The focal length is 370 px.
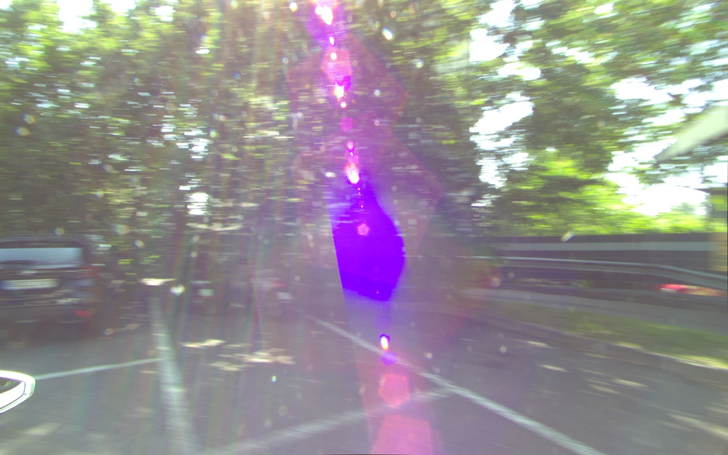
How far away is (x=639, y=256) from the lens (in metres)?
9.59

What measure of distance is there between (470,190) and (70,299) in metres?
6.56

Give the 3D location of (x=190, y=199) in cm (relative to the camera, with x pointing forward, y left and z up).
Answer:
(984, 459, 89)

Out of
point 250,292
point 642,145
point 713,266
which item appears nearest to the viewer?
point 250,292

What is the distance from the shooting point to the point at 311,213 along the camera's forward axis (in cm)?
785

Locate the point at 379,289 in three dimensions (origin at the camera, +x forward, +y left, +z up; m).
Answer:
(7.85, -0.32, -1.12)

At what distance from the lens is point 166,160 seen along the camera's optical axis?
6788 mm

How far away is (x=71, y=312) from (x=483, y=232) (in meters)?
6.26

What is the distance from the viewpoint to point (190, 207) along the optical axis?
32.1 feet

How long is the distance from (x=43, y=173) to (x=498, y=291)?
41.4 feet

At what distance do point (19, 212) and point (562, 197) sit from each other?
13302 millimetres

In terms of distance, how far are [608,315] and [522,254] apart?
392 centimetres

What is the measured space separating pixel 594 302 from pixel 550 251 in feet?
7.54

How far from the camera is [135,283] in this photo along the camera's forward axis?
9.57 meters

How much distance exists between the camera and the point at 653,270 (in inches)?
354

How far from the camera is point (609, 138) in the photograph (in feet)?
36.4

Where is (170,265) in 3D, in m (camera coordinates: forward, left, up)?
(9.04, 4.71, -0.73)

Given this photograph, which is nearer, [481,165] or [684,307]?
[481,165]

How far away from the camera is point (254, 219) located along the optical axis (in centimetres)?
804

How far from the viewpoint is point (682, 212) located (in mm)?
17138

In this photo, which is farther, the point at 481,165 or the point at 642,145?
the point at 642,145

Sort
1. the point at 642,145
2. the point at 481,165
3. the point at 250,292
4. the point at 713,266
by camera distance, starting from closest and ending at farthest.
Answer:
the point at 481,165 → the point at 250,292 → the point at 713,266 → the point at 642,145

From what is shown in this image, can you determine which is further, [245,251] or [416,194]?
[245,251]
